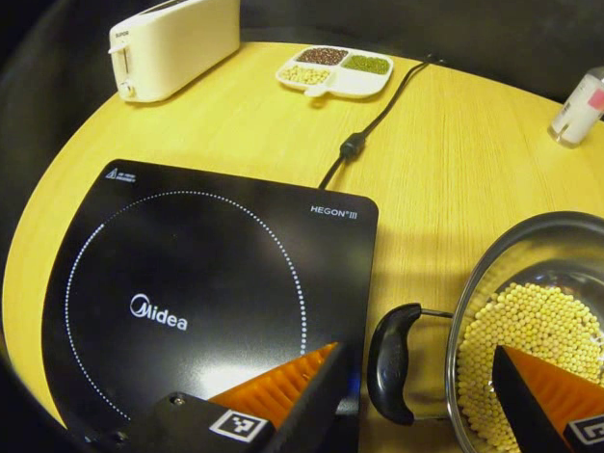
> Please report the distance between the lens and the surface at (353, 129). Measure in mm.
343 mm
> In this image, is the surface at (586, 46) over 130 mm away from the camera? (yes/no)
Yes
> does the camera sit more than 87 mm from the surface at (442, 365)
(yes/no)
Yes
> Depth ordering question: the surface at (216, 382) in front of the surface at (286, 203) relative to the camera? (yes/no)
Yes
> Assess if the surface at (266, 223) is at a larger distance from the camera than the surface at (264, 87). (yes/no)
No
> How far is the surface at (286, 203) to the surface at (266, 223)? Measure in mm.
22 mm
